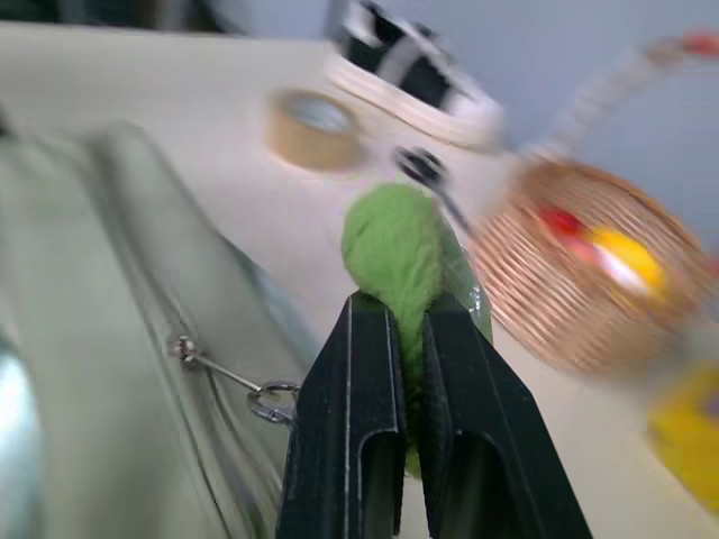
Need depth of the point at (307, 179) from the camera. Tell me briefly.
I'd say 47.1 centimeters.
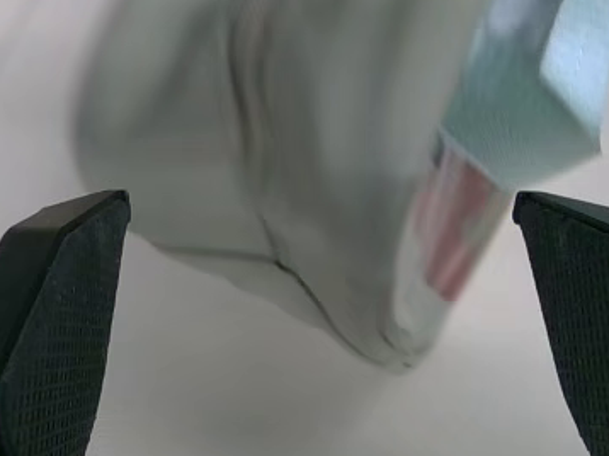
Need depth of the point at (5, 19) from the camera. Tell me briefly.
I'd say 33.0 centimeters.
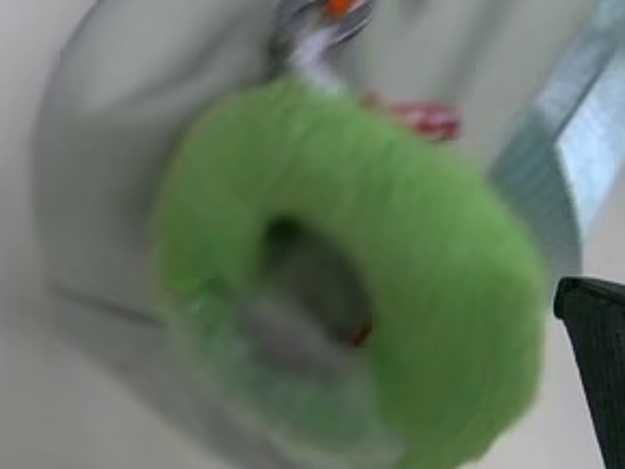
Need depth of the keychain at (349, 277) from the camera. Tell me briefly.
I'd say 12.4 centimeters.
